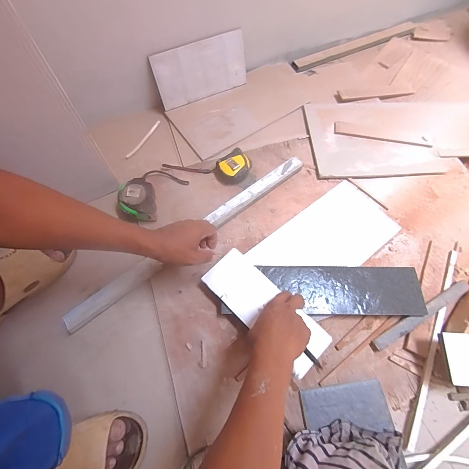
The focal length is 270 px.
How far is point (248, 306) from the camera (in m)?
0.499
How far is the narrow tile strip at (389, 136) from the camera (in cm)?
68.6
